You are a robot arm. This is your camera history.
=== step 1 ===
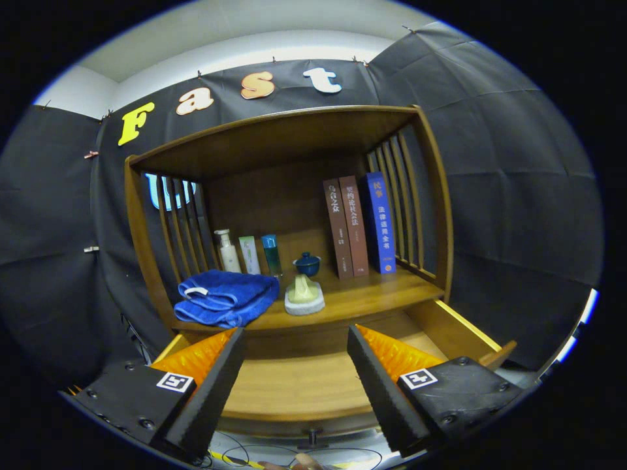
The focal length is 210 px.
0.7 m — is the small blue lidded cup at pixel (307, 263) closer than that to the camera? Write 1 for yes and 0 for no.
1
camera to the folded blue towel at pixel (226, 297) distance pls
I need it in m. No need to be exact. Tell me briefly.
0.35 m, roughly.
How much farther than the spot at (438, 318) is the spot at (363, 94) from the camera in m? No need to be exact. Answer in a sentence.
That's about 0.74 m.
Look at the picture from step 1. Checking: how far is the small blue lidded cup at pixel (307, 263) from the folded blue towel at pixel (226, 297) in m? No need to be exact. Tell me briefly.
About 0.24 m apart.
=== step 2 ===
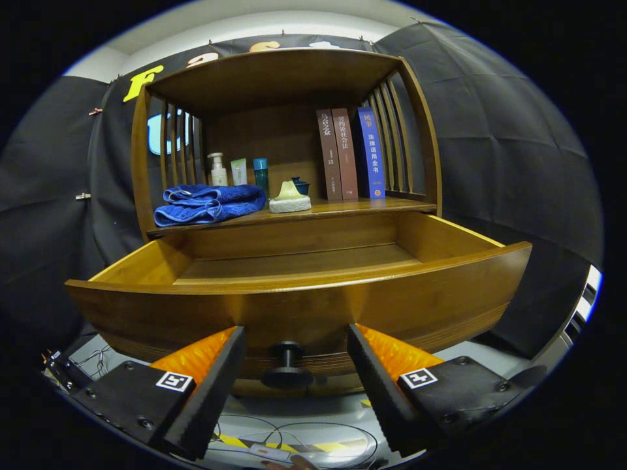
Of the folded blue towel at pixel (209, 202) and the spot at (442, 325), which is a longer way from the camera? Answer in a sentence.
The folded blue towel at pixel (209, 202) is more distant.
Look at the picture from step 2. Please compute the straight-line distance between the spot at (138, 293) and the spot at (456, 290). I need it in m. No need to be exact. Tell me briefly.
0.25 m
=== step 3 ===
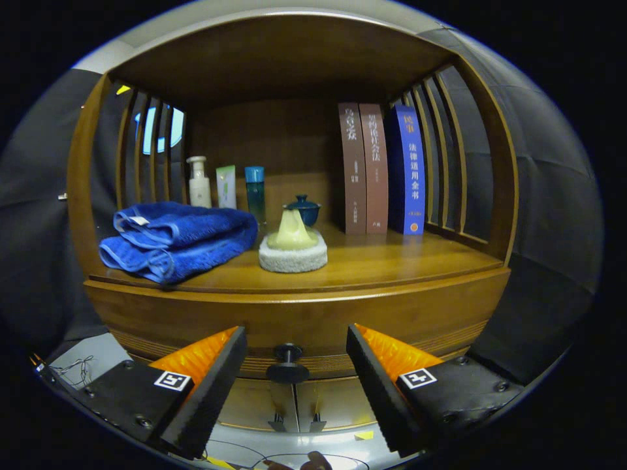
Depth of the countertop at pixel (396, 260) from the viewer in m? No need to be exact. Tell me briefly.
Roughly 0.23 m.
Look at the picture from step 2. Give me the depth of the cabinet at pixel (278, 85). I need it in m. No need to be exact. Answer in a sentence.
I'd say 0.42 m.
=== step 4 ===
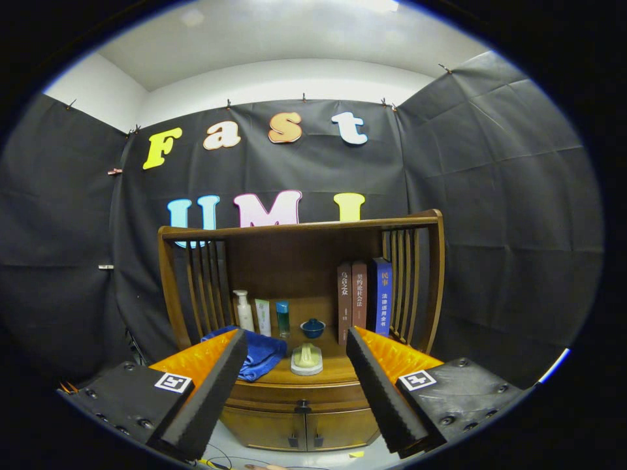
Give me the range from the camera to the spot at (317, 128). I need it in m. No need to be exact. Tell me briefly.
Looks like 1.21 m.
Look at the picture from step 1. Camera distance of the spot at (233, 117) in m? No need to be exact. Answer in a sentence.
Its depth is about 0.96 m.
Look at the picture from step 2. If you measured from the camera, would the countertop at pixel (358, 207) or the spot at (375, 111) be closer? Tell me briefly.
Should be the countertop at pixel (358, 207).
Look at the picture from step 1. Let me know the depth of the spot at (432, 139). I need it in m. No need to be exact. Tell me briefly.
Maybe 0.30 m.
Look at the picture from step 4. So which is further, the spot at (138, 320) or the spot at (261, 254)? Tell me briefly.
Probably the spot at (138, 320).
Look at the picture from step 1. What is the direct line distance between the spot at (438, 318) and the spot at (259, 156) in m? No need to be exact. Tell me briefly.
roughly 0.56 m
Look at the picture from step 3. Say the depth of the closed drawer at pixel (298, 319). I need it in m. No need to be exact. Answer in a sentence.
I'd say 0.16 m.
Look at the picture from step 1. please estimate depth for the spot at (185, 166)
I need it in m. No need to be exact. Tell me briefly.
Looks like 0.40 m.
